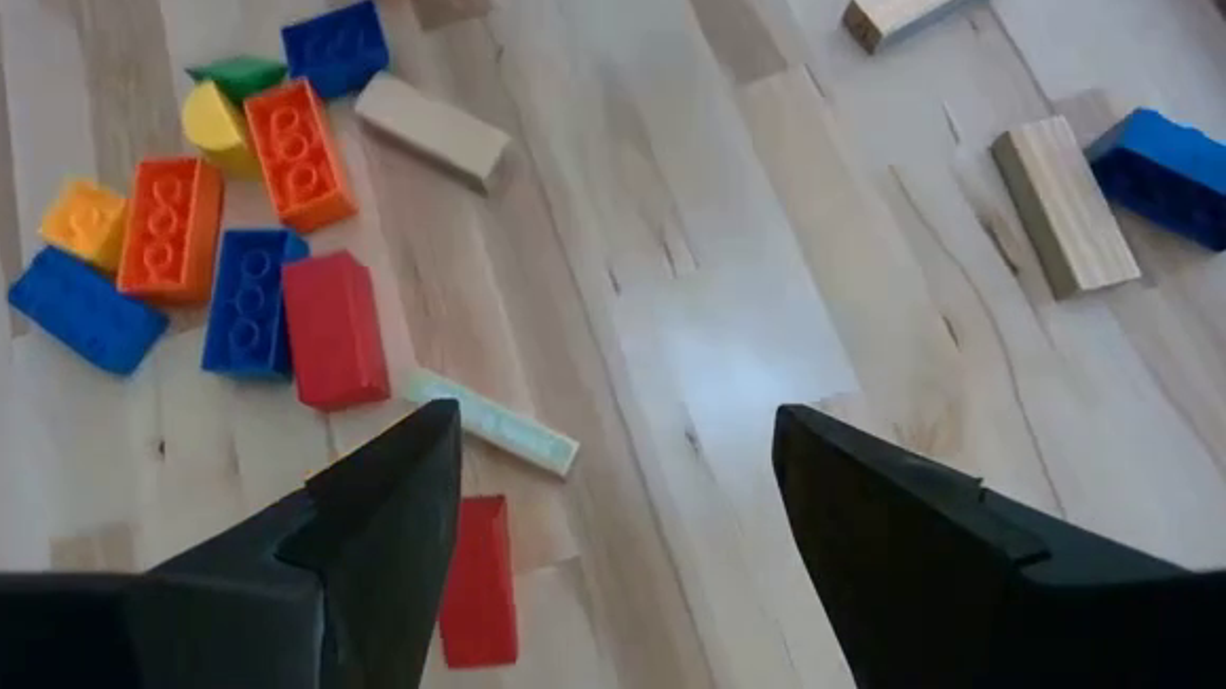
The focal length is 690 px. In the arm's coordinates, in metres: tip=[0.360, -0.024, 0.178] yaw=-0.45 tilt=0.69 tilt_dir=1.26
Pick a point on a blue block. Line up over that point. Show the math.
Blue block: at (110, 328)
Going straight down, the gripper lands at: (636, 501)
Offset right in the picture ≈ -0.225 m
Offset up in the picture ≈ 0.070 m
Picture right, in the arm's axes = (cos(yaw), sin(yaw)) = (cos(-0.45), sin(-0.45)) = (0.900, -0.435)
Picture up, in the arm's axes = (-sin(yaw), cos(yaw)) = (0.435, 0.900)
Move = offset right · picture right + offset up · picture up = -0.225 · (0.900, -0.435) + 0.070 · (0.435, 0.900) = (-0.172, 0.161) m
Goal = tip + move = (0.360, -0.024) + (-0.172, 0.161) = (0.188, 0.137) m
Length of the move = √((-0.172)² + 0.161²) = 0.236 m
Lined up to begin with (within 0.02 m)? 0.236 ≥ 0.02, so no
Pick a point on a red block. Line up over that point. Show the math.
Red block: at (326, 284)
Going straight down, the gripper lands at: (636, 501)
Offset right in the picture ≈ -0.124 m
Offset up in the picture ≈ 0.084 m
Picture right, in the arm's axes = (cos(yaw), sin(yaw)) = (cos(-0.45), sin(-0.45)) = (0.900, -0.435)
Picture up, in the arm's axes = (-sin(yaw), cos(yaw)) = (0.435, 0.900)
Move = offset right · picture right + offset up · picture up = -0.124 · (0.900, -0.435) + 0.084 · (0.435, 0.900) = (-0.075, 0.130) m
Goal = tip + move = (0.360, -0.024) + (-0.075, 0.130) = (0.285, 0.106) m
Length of the move = √((-0.075)² + 0.130²) = 0.150 m
Lined up to begin with (within 0.02 m)? 0.150 ≥ 0.02, so no
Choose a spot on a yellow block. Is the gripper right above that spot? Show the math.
Yellow block: at (81, 227)
Going straight down, the gripper lands at: (636, 501)
Offset right in the picture ≈ -0.248 m
Offset up in the picture ≈ 0.118 m
Picture right, in the arm's axes = (cos(yaw), sin(yaw)) = (cos(-0.45), sin(-0.45)) = (0.900, -0.435)
Picture up, in the arm's axes = (-sin(yaw), cos(yaw)) = (0.435, 0.900)
Move = offset right · picture right + offset up · picture up = -0.248 · (0.900, -0.435) + 0.118 · (0.435, 0.900) = (-0.172, 0.214) m
Goal = tip + move = (0.360, -0.024) + (-0.172, 0.214) = (0.188, 0.190) m
Length of the move = √((-0.172)² + 0.214²) = 0.275 m
Lined up (within 0.02 m)? 0.275 ≥ 0.02, so no
